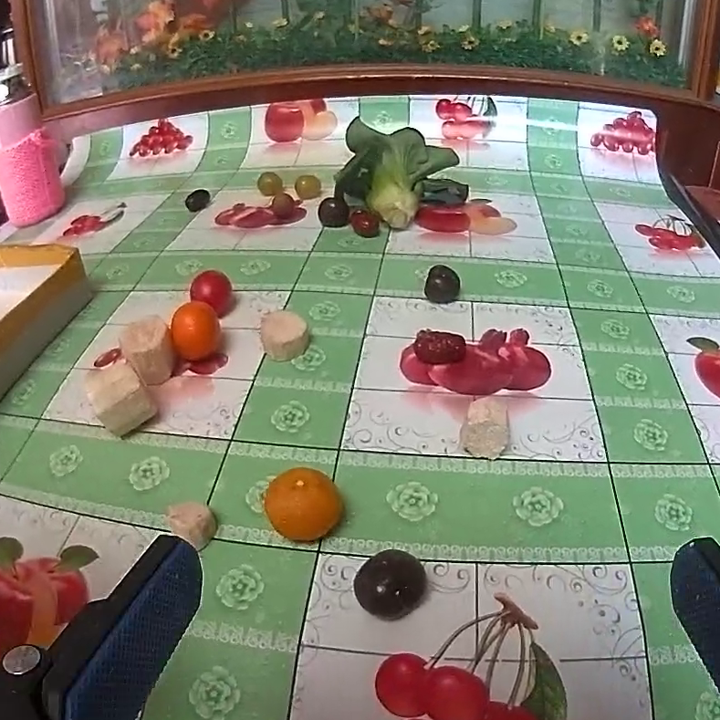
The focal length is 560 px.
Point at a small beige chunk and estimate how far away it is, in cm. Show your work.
Position in the image: (485, 429)
Opposite edges: (484, 397), (484, 457)
Span in pixels = 457 − 397 = 60 px
Actual span ≈ 2.9 cm
Depth = focal length × actual span / span in pixels = 560 × 2.9 / 60 = 27.1 cm
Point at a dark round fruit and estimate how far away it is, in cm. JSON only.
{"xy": [389, 586], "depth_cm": 19.7}
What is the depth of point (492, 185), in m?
0.545
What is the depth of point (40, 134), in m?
0.455
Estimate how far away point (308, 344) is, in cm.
33.5
